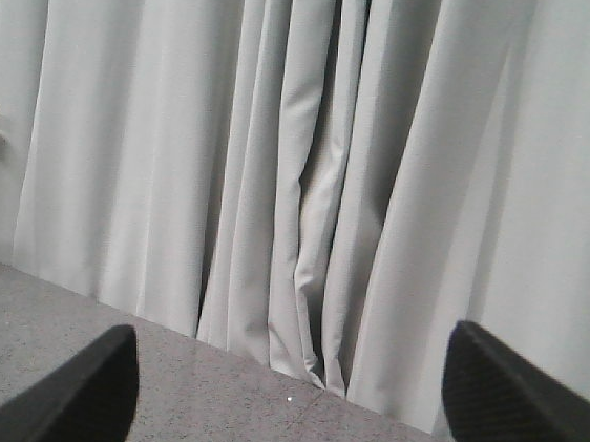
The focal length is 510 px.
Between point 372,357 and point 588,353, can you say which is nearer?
point 588,353

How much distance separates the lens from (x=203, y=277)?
74.7 cm

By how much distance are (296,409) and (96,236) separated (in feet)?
1.419

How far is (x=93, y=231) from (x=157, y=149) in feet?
0.640

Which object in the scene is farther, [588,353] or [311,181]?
[311,181]

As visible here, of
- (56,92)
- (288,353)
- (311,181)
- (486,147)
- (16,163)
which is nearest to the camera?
(486,147)

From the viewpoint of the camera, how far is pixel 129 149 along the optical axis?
0.800 m

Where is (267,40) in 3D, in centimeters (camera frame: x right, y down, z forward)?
(-3.3, -21.6, 61.6)

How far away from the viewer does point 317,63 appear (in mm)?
612

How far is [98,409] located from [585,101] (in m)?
0.559

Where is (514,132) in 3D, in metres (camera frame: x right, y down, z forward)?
(0.244, -0.098, 0.571)

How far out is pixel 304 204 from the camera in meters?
0.621

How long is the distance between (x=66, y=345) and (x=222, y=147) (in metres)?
0.328

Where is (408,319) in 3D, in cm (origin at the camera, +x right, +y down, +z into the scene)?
(13.5, 11.7, 60.9)

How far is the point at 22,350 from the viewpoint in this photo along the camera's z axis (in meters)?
0.631

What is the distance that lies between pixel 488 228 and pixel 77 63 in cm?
62.6

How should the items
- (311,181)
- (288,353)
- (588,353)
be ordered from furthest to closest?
(288,353) → (311,181) → (588,353)

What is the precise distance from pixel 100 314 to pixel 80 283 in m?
0.095

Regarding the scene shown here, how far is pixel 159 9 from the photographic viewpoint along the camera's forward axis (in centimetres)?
74.3

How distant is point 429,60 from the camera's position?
1.807 feet

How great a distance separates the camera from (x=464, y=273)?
1.951ft

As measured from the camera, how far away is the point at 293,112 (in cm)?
61.4

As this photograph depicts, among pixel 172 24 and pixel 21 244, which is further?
pixel 21 244
